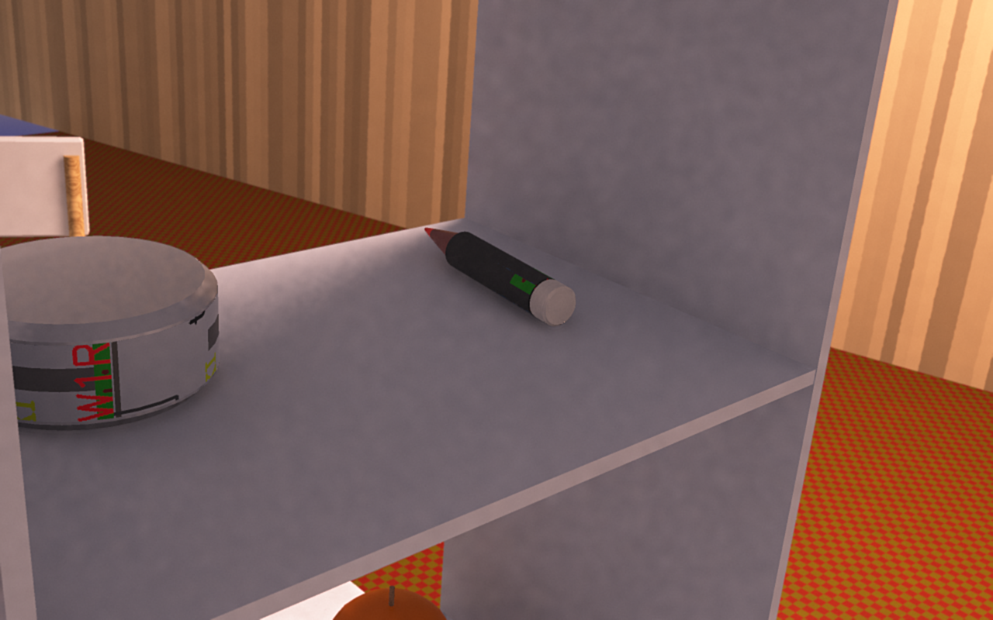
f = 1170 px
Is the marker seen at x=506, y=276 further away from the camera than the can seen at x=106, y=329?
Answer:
yes
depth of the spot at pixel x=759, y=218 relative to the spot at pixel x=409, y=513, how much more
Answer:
11.4 cm
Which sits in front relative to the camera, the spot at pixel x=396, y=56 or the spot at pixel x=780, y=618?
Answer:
the spot at pixel x=780, y=618
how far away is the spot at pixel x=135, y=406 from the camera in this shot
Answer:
35.4 cm
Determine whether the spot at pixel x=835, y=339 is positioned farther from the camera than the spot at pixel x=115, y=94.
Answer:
no
